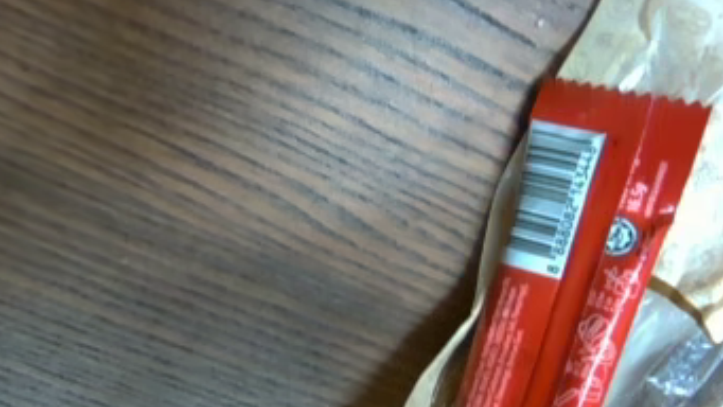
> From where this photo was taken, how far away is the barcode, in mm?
I'd estimate 150 millimeters.
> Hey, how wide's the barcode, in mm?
Approximately 13 millimeters.
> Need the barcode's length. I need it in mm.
Roughly 32 millimeters.
